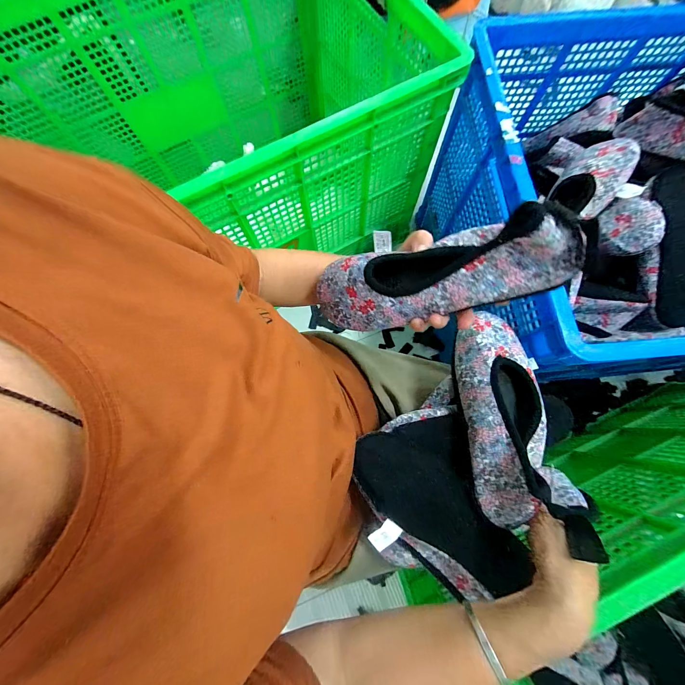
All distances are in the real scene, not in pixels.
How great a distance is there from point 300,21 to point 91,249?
117.6 centimetres

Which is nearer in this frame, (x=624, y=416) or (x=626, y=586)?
(x=626, y=586)

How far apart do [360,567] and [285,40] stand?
140.0 centimetres

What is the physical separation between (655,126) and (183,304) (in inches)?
31.50

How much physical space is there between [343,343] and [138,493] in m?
0.389

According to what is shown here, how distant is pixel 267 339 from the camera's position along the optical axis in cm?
23.1

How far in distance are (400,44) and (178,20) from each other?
0.567 meters

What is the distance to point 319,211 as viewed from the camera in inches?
26.87

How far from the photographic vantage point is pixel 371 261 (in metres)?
0.306

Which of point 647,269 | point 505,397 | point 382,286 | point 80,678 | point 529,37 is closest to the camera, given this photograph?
point 80,678

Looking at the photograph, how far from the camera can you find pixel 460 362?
1.277 feet

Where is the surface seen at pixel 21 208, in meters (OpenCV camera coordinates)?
(-0.155, -0.065, 0.139)

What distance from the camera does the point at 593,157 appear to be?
1.614 ft

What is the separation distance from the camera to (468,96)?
619 millimetres

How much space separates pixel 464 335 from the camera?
1.307 ft

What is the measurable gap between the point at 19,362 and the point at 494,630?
0.375m

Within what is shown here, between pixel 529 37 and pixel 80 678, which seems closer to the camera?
pixel 80 678

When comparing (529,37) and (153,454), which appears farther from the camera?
(529,37)

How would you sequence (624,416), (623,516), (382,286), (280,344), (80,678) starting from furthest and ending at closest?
(624,416) → (623,516) → (382,286) → (280,344) → (80,678)

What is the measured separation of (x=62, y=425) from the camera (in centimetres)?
13.0

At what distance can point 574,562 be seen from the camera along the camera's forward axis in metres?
0.252

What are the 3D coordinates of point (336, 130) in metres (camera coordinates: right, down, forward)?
(-0.010, -0.375, 0.510)

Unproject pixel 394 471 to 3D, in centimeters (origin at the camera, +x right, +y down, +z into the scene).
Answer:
(6.2, 15.2, 34.0)
